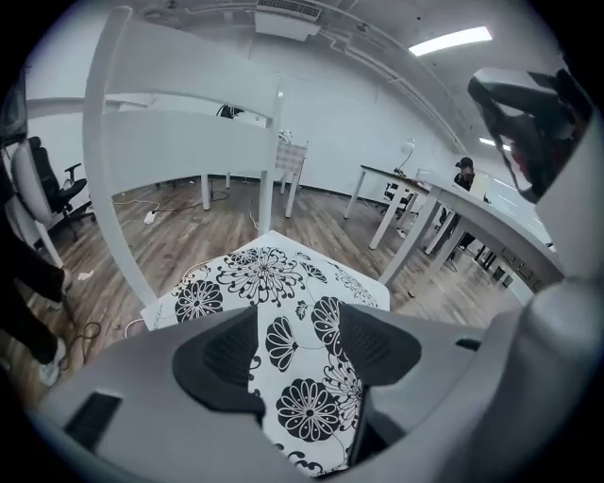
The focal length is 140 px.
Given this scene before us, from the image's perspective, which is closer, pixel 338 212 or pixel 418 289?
pixel 418 289

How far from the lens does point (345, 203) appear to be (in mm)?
2695

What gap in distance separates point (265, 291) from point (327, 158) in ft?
10.14

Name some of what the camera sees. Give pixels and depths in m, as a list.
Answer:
- cushion (254, 279): 0.237 m

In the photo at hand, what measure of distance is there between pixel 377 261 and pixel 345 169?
2.41 metres

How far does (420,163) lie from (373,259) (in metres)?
3.98

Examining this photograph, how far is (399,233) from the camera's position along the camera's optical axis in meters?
2.00

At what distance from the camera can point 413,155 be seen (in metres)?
2.87

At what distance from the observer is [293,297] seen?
0.22 metres

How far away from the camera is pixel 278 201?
1.97 m

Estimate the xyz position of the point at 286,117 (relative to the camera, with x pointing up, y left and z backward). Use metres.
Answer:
(2.263, 0.278, -2.123)

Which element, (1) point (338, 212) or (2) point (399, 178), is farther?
(1) point (338, 212)

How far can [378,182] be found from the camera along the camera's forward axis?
121.25 inches

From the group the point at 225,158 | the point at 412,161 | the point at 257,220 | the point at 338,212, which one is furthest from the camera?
the point at 412,161

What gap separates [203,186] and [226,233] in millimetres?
600

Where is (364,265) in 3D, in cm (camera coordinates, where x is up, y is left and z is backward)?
(-21.7, -54.0, -114.6)

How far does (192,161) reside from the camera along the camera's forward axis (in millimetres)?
172

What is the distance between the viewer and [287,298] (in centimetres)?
21.7
